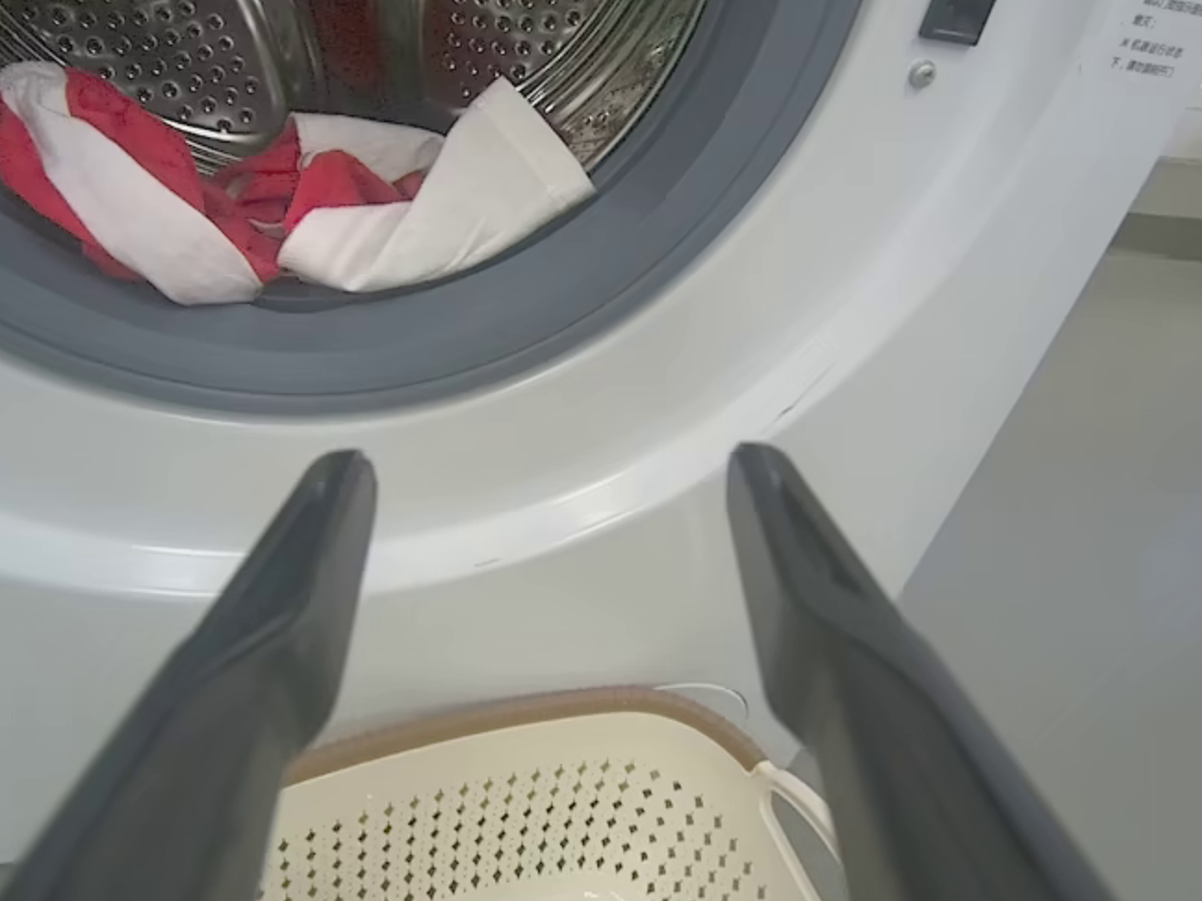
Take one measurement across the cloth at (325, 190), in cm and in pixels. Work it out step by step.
True span ≈ 20.4 cm
Edges: (1, 179), (580, 200)
Apparent span = sqrt((580 - 1)^2 + (200 - 179)^2) = 579 px
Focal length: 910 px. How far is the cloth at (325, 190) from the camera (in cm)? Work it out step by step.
Distance from the camera = focal length * true span / apparent span = 910 * 20.4 / 579 = 32.1 cm
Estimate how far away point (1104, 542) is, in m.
0.835
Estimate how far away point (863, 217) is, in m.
0.325
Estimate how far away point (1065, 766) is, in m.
0.631
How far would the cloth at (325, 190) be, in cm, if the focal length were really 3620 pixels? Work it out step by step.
Distance from the camera = focal length * true span / apparent span = 3620 * 20.4 / 579 = 127.5 cm
